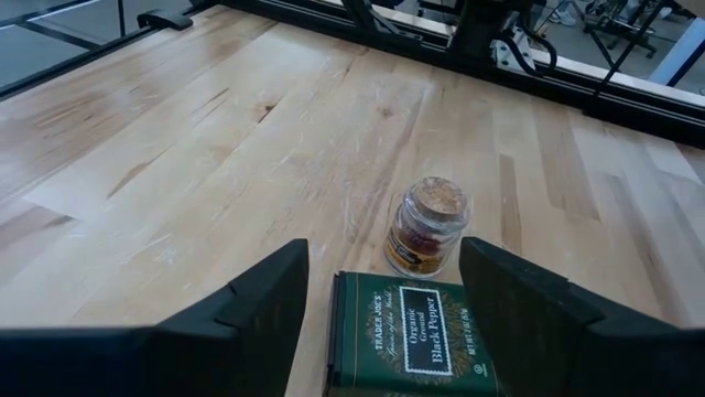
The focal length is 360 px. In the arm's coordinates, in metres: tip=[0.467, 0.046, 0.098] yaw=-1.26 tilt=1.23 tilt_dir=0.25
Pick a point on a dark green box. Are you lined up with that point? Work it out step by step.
Dark green box: pixel (412, 354)
Where the gripper would land, going straight down: (347, 359)
Offset right in the image ≈ 0.030 m
Offset up in the image ≈ 0.004 m
Image right, in the arm's axes = (cos(yaw), sin(yaw)) = (cos(-1.26), sin(-1.26)) = (0.306, -0.952)
Image up, in the arm's axes = (-sin(yaw), cos(yaw)) = (0.952, 0.306)
Move = offset right × image right + offset up × image up = 0.030 × (0.306, -0.952) + 0.004 × (0.952, 0.306) = (0.013, -0.027) m
Target = tip + move = (0.467, 0.046) + (0.013, -0.027) = (0.480, 0.019) m
Distance to move = √(0.013² + (-0.027)²) = 0.030 m
Lined up (within 0.02 m)? 0.030 ≥ 0.02, so no
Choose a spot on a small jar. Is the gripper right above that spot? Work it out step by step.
Small jar: pixel (432, 216)
Where the gripper would land, going straight down: (347, 359)
Offset right in the image ≈ 0.042 m
Offset up in the image ≈ 0.072 m
Image right, in the arm's axes = (cos(yaw), sin(yaw)) = (cos(-1.26), sin(-1.26)) = (0.306, -0.952)
Image up, in the arm's axes = (-sin(yaw), cos(yaw)) = (0.952, 0.306)
Move = offset right × image right + offset up × image up = 0.042 × (0.306, -0.952) + 0.072 × (0.952, 0.306) = (0.081, -0.018) m
Target = tip + move = (0.467, 0.046) + (0.081, -0.018) = (0.548, 0.028) m
Distance to move = √(0.081² + (-0.018)²) = 0.083 m
Lined up (within 0.02 m)? 0.083 ≥ 0.02, so no
